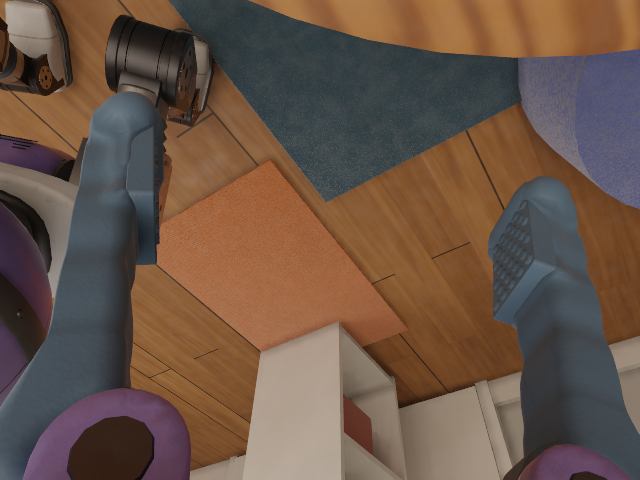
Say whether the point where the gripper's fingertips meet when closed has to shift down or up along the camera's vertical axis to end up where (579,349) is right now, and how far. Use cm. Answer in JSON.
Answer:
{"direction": "down", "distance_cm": 4.0}

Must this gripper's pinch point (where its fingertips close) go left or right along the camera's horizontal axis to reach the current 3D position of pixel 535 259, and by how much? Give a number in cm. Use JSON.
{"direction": "right", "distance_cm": 4.4}

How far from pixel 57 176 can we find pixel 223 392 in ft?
4.976

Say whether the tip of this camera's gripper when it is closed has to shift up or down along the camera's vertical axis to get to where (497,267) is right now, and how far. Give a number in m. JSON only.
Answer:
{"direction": "down", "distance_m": 0.027}

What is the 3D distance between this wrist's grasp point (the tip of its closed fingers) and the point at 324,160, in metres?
1.093

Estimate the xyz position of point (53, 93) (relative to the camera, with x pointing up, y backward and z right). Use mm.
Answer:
(364, -1120, -663)

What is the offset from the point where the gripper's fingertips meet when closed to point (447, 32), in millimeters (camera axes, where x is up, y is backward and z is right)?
(126, -181, 83)

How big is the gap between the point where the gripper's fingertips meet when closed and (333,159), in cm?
109.1

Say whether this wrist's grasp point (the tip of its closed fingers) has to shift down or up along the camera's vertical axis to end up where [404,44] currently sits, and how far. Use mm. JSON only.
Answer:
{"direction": "up", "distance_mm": 121}

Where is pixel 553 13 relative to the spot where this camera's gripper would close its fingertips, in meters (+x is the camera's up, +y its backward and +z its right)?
(0.135, -0.172, 0.153)

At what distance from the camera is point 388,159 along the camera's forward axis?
120.4 cm

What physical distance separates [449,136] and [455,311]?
0.711 meters

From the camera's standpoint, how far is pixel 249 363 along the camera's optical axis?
1843 mm

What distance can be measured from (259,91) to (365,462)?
115.1 cm

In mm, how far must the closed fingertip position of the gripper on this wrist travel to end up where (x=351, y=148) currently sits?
1077

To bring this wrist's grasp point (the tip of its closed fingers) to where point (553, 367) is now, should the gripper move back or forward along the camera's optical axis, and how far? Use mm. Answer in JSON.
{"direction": "back", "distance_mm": 48}

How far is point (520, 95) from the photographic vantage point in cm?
108.5

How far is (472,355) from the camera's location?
1780mm

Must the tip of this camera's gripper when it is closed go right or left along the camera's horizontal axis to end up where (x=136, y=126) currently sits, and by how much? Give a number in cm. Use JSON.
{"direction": "left", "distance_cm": 5.0}

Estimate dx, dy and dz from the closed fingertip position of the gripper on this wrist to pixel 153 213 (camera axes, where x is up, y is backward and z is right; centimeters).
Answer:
(-1.3, 3.7, -4.2)
